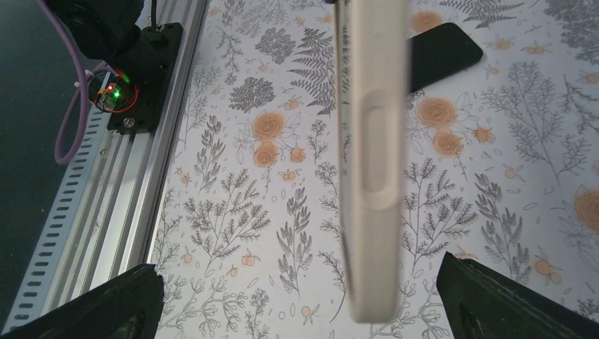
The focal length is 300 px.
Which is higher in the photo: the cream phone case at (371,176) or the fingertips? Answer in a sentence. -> In the photo, the cream phone case at (371,176) appears higher than the fingertips.
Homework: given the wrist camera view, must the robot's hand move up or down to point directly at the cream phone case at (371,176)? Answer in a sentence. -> In my own camera frame, to point at the cream phone case at (371,176) I have to go up.
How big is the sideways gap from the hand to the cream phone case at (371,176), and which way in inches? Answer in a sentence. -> The arm's lateral step to align the jaws with the cream phone case at (371,176) is 0.6 inches right.
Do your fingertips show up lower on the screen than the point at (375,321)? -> No.
